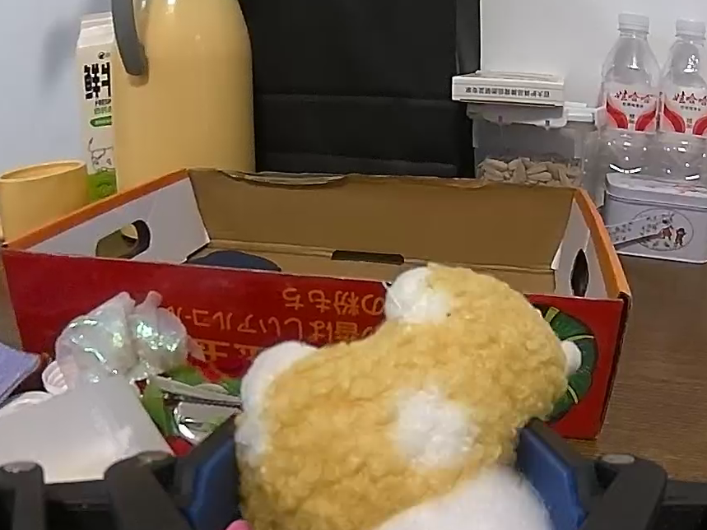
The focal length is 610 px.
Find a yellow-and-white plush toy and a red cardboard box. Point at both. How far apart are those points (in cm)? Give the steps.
Yellow-and-white plush toy: at (378, 482), depth ≈ 10.7 cm
Red cardboard box: at (337, 237), depth ≈ 49.4 cm
Difference across the image ≈ 8.3 cm
Depth difference = 49.4 − 10.7 = 38.7 cm
Total distance = √(difference across the image² + depth difference²) = √(8.3² + 38.7²) = 39.6 cm
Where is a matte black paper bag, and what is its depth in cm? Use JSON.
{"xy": [360, 3], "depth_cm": 55.5}
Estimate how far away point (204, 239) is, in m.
0.515
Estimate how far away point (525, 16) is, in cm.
60.8
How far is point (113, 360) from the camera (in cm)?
22.8
